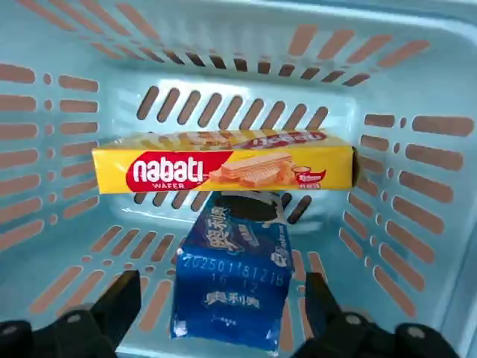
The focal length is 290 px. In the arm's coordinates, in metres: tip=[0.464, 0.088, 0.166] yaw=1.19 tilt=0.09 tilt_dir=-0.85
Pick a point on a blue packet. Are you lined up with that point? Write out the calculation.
Blue packet: pixel (232, 288)
Going straight down, the gripper lands at: (224, 276)
Error right in the image ≈ 0.006 m
Error up in the image ≈ -0.002 m
Image right, in the arm's axes = (cos(yaw), sin(yaw)) = (cos(1.19), sin(1.19)) = (0.372, 0.928)
Image up, in the arm's axes = (-sin(yaw), cos(yaw)) = (-0.928, 0.372)
Move = error right * image right + error up * image up = 0.006 * (0.372, 0.928) + (-0.002) * (-0.928, 0.372) = (0.004, 0.005) m
New position = tip + move = (0.464, 0.088) + (0.004, 0.005) = (0.468, 0.093) m
Length of the move = sqrt(0.004^2 + 0.005^2) = 0.006 m
Lined up (within 0.02 m)? 0.006 < 0.02, so yes
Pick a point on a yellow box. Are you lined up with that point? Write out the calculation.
Yellow box: pixel (223, 170)
Going straight down, the gripper lands at: (224, 276)
Error right in the image ≈ -0.007 m
Error up in the image ≈ 0.047 m
Image right, in the arm's axes = (cos(yaw), sin(yaw)) = (cos(1.19), sin(1.19)) = (0.372, 0.928)
Image up, in the arm's axes = (-sin(yaw), cos(yaw)) = (-0.928, 0.372)
Move = error right * image right + error up * image up = -0.007 * (0.372, 0.928) + 0.047 * (-0.928, 0.372) = (-0.046, 0.011) m
New position = tip + move = (0.464, 0.088) + (-0.046, 0.011) = (0.418, 0.099) m
Length of the move = sqrt((-0.046)^2 + 0.011^2) = 0.047 m
Lined up (within 0.02 m)? 0.047 >= 0.02, so no
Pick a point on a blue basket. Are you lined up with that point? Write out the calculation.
Blue basket: pixel (402, 186)
Going straight down, the gripper lands at: (224, 276)
Error right in the image ≈ 0.121 m
Error up in the image ≈ 0.037 m
Image right, in the arm's axes = (cos(yaw), sin(yaw)) = (cos(1.19), sin(1.19)) = (0.372, 0.928)
Image up, in the arm's axes = (-sin(yaw), cos(yaw)) = (-0.928, 0.372)
Move = error right * image right + error up * image up = 0.121 * (0.372, 0.928) + 0.037 * (-0.928, 0.372) = (0.011, 0.126) m
New position = tip + move = (0.464, 0.088) + (0.011, 0.126) = (0.475, 0.214) m
Length of the move = sqrt(0.011^2 + 0.126^2) = 0.126 m
Lined up (within 0.02 m)? 0.126 >= 0.02, so no
